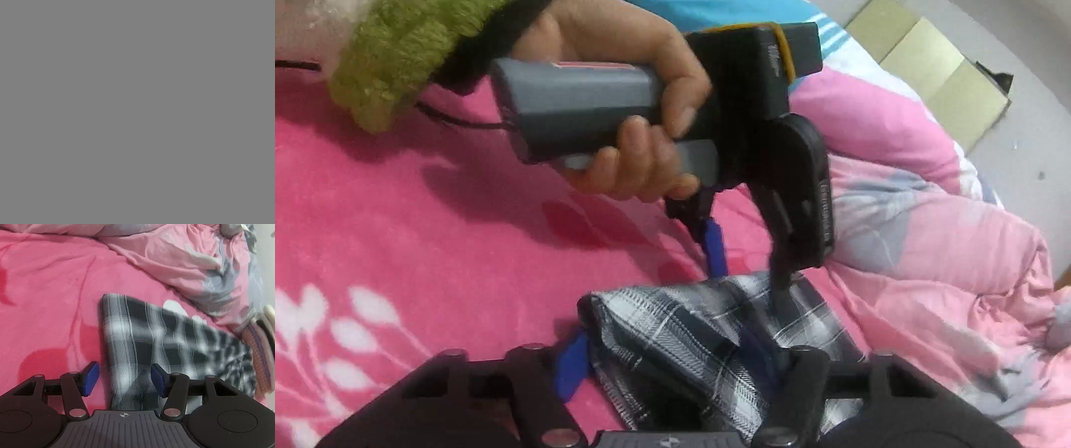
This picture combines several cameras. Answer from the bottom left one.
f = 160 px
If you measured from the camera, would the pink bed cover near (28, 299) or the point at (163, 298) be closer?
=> I'd say the pink bed cover near (28, 299).
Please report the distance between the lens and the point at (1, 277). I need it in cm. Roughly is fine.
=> Looks like 11 cm.
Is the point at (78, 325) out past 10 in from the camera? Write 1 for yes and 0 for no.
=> 0
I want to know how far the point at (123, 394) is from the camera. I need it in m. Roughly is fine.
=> Approximately 0.13 m.
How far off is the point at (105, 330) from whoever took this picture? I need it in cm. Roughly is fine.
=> Approximately 16 cm.
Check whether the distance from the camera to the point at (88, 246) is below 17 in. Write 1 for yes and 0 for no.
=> 1
